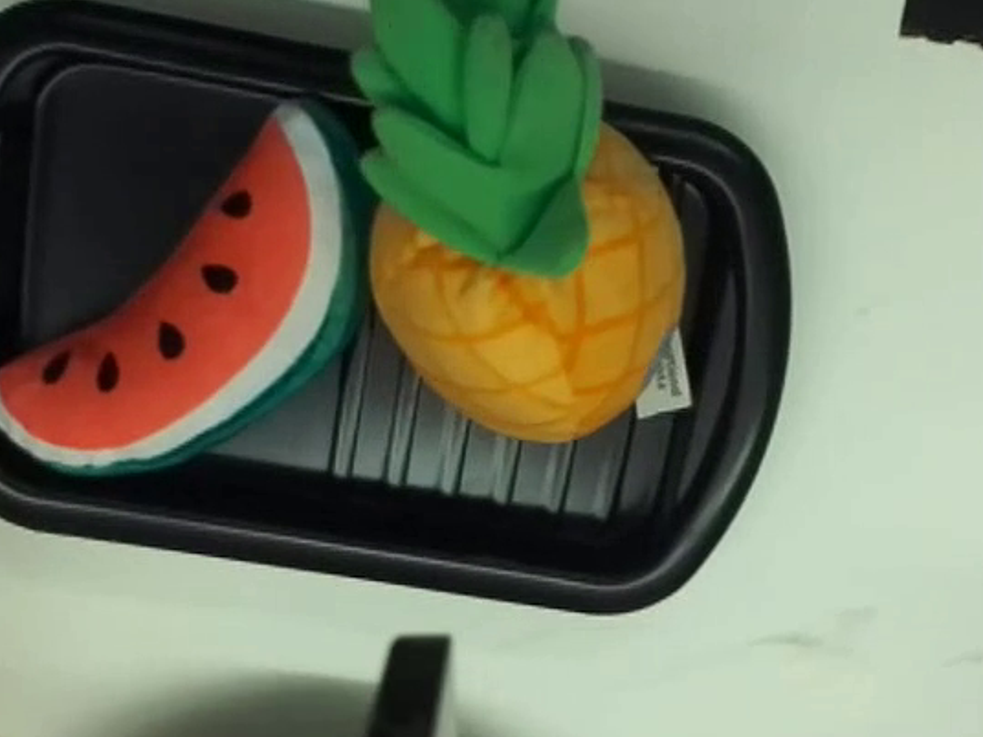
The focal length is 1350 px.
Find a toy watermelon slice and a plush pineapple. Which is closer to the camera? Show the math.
Toy watermelon slice: pixel (138, 391), depth ≈ 37.5 cm
Plush pineapple: pixel (529, 259), depth ≈ 31.0 cm
Depths: 31.0 < 37.5
Answer: plush pineapple
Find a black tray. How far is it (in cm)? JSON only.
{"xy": [105, 103], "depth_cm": 39.7}
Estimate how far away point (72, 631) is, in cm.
45.0
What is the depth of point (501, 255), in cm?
31.4
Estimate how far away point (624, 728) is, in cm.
46.8
